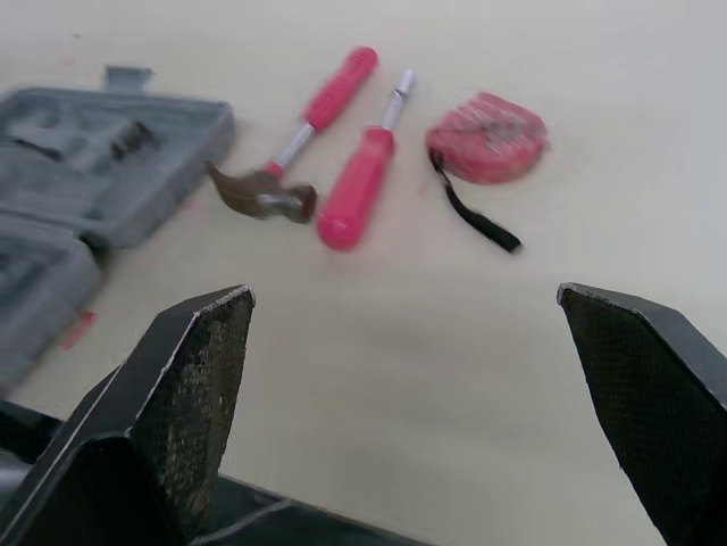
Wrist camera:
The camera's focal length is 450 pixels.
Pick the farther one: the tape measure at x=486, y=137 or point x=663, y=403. The tape measure at x=486, y=137
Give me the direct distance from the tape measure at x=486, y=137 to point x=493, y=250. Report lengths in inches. 2.9 inches
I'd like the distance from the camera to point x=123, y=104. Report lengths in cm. 31.6 centimeters
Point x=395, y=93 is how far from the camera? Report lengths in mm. 314 millimeters
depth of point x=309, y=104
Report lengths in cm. 29.3 centimeters
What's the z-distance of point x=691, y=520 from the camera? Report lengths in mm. 61 millimeters
